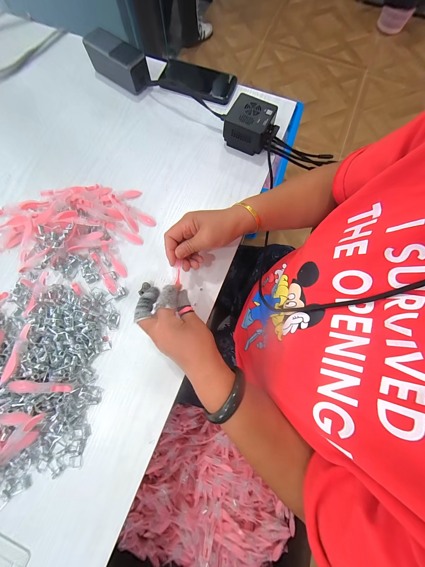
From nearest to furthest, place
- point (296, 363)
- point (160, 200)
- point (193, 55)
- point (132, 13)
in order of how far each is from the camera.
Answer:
point (296, 363) < point (160, 200) < point (132, 13) < point (193, 55)

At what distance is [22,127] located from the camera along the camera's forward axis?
16.37 inches

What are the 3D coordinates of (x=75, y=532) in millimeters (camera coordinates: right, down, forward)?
(-174, 317, 256)

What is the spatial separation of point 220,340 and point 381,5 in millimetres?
2653

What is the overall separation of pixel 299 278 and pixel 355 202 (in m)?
0.105

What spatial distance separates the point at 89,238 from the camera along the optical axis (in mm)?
336

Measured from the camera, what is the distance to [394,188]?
7.47 inches

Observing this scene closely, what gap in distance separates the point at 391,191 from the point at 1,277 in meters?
0.560

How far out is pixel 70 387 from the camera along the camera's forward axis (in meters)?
0.282

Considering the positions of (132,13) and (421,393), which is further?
(132,13)

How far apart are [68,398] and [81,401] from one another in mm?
18

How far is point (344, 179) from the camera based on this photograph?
0.264 m

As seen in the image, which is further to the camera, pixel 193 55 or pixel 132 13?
pixel 193 55

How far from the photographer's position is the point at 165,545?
0.536 meters

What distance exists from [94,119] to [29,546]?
2.276ft

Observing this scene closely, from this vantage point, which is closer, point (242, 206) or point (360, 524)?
point (360, 524)

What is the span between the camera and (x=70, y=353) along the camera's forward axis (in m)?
0.296

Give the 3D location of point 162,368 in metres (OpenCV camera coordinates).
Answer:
(-0.076, 0.131, 0.309)

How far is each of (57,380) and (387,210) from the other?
44.9 cm

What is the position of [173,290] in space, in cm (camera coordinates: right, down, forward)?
(-5.2, 0.9, 26.9)

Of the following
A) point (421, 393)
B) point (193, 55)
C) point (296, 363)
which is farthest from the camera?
point (193, 55)

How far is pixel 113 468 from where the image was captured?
279mm

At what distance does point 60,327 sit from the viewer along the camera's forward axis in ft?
0.995
